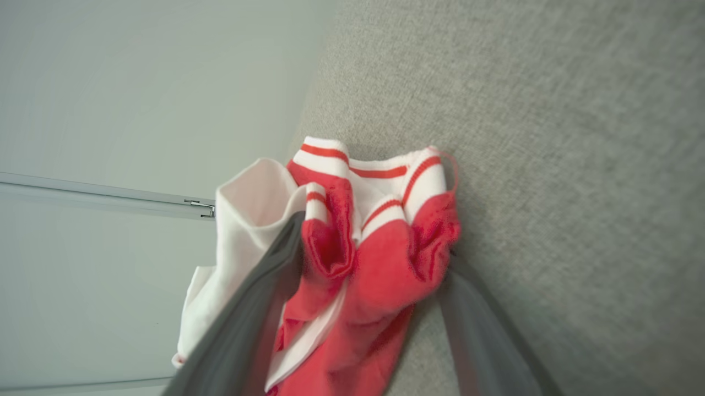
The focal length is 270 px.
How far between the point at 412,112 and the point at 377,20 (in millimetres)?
74

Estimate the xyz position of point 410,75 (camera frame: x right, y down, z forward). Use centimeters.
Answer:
(2.4, -5.1, 11.4)

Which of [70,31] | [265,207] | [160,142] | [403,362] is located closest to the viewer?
[403,362]

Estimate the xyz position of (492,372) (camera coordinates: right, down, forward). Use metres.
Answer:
(0.030, 0.038, 0.057)

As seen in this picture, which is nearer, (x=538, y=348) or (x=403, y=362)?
(x=538, y=348)

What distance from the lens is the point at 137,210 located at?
64.5 cm

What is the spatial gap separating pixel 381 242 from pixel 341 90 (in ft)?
0.422

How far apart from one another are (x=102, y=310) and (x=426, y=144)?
109.9 centimetres

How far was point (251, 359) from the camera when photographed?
0.199 ft

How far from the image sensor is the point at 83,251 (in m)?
0.660

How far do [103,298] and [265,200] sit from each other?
0.985 m

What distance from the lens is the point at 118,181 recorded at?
0.590m

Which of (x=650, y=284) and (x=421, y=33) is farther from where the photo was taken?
(x=421, y=33)

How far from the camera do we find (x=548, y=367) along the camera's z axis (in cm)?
6.1

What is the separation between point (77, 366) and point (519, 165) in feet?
4.689

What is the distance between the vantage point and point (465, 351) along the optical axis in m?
0.065

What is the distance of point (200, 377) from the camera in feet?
0.175

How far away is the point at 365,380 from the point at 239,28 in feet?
1.913

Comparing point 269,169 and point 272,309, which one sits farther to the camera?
point 269,169

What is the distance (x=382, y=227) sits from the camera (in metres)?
0.086

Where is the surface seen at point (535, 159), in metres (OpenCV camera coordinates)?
(0.046, -0.009, 0.068)

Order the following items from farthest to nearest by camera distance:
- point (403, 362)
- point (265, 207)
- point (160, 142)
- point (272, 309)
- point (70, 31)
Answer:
point (160, 142), point (70, 31), point (265, 207), point (403, 362), point (272, 309)

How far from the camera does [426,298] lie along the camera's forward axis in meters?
0.093
